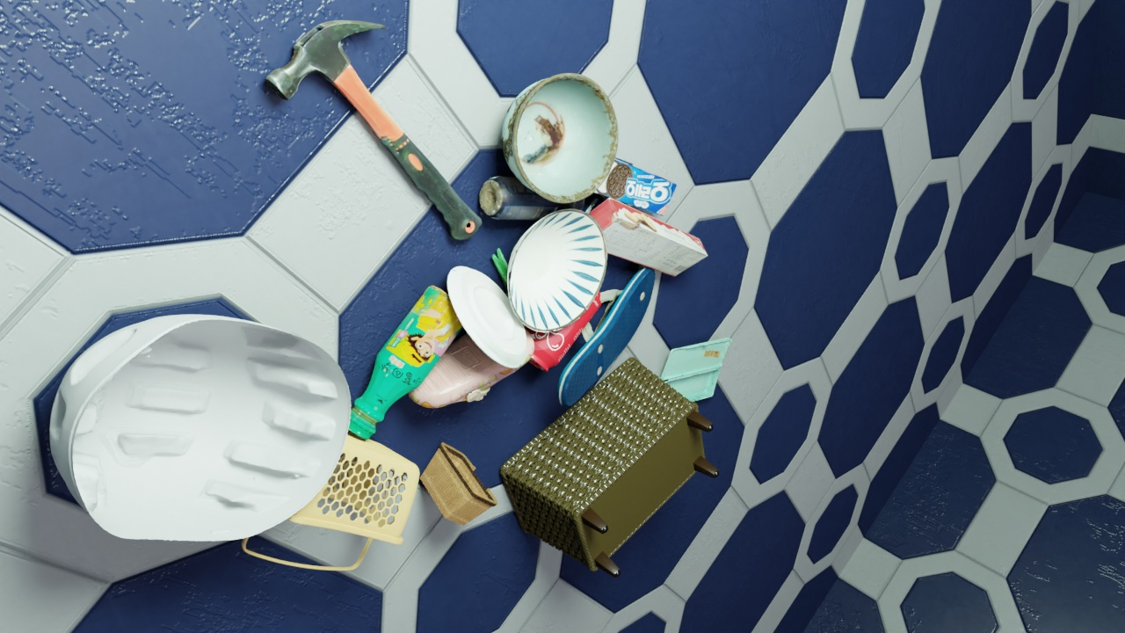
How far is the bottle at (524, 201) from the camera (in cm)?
109.6
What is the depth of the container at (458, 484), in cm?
116.8
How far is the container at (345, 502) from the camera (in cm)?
99.6
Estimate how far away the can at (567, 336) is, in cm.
120.7
